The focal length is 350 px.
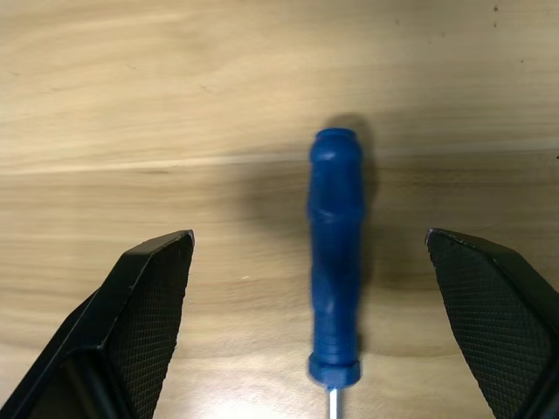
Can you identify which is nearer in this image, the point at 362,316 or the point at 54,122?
the point at 362,316

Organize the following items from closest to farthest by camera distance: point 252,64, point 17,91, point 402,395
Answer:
point 402,395
point 252,64
point 17,91

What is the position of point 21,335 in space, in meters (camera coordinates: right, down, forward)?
(-0.113, 0.055, 0.150)

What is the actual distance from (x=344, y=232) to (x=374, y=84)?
0.200 ft

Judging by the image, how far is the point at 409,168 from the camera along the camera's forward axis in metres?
0.128

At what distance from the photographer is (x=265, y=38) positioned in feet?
0.468

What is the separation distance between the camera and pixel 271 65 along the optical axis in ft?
0.463

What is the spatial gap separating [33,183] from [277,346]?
13.2 cm

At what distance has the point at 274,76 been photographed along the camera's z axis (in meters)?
0.140

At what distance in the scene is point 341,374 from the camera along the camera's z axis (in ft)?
0.370

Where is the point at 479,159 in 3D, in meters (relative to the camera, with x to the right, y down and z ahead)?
(0.073, -0.019, 0.125)

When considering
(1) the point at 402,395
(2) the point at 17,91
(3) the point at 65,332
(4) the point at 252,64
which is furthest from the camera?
(2) the point at 17,91

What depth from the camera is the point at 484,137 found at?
0.410ft

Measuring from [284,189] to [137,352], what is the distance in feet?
0.275

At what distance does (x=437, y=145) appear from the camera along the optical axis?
12.7cm

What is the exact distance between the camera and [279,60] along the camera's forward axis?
5.54 inches

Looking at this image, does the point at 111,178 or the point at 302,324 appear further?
the point at 111,178

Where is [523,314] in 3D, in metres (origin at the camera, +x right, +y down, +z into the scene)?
(0.045, 0.019, 0.062)

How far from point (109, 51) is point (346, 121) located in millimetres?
113

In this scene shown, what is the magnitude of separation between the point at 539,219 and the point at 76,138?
189mm

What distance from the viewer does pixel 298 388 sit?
128mm

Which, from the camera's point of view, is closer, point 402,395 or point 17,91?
point 402,395

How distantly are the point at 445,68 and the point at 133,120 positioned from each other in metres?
0.129
